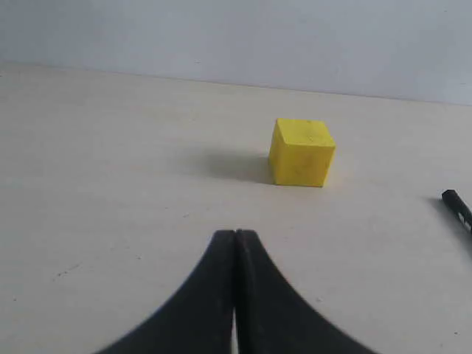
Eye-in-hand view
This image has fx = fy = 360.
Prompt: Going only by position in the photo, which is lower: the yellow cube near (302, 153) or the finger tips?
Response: The finger tips are lower in the photo.

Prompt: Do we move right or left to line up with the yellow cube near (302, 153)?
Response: Hmm, right.

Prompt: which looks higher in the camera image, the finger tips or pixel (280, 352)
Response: The finger tips are higher in the camera image.

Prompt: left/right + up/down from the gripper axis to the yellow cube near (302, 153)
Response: You'd move 73 mm right and 61 mm down.

